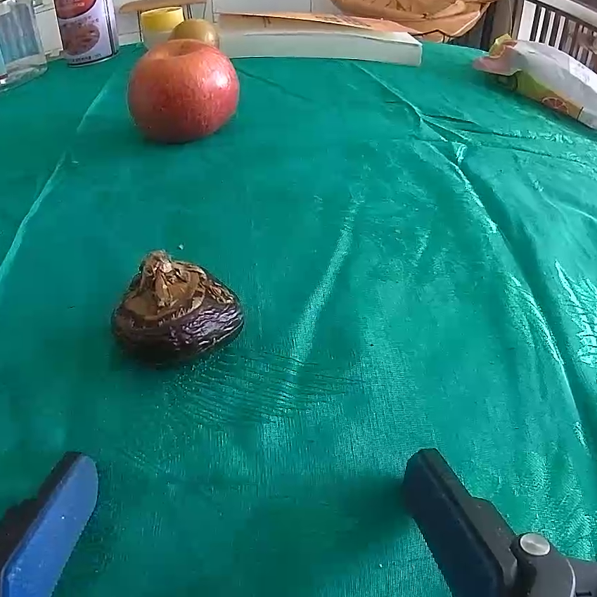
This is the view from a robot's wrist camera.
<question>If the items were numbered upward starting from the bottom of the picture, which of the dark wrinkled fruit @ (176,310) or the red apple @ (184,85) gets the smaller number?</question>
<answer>the dark wrinkled fruit</answer>
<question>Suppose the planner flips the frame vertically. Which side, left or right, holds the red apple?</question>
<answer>left</answer>
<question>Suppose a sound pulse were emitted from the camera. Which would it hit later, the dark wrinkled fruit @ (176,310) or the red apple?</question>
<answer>the red apple</answer>
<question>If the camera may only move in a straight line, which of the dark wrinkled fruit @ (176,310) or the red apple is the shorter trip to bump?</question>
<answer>the dark wrinkled fruit</answer>
